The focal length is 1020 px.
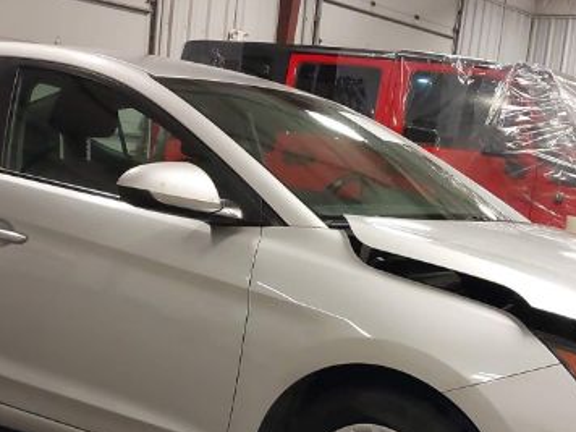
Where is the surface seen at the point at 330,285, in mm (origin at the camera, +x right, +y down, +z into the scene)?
(108, 176, 2561)

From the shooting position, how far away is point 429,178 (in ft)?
11.6

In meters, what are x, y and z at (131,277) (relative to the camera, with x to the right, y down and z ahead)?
(-0.44, 0.17, 2.84)

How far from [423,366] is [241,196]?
28.4 inches

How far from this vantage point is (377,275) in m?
2.55

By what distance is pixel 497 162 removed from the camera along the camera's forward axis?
610 cm

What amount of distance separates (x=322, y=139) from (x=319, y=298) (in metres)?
1.00

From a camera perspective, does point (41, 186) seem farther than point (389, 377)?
Yes

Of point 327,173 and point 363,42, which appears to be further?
point 363,42

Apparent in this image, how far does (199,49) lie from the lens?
7.44 m

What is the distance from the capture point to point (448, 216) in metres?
3.23

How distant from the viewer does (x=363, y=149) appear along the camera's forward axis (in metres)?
3.49

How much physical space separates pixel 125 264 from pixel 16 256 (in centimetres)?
41

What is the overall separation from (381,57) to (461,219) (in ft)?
10.8

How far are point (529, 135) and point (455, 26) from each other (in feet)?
30.5

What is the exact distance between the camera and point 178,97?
10.1ft

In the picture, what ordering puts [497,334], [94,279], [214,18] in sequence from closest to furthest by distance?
[497,334] → [94,279] → [214,18]

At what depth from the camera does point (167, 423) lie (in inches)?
109

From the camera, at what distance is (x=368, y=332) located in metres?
2.46

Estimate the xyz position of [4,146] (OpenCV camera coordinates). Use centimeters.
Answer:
(-89, -22, 324)

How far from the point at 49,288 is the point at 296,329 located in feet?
2.74

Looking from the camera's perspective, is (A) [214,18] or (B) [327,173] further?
(A) [214,18]

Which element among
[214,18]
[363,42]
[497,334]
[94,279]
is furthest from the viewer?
[363,42]
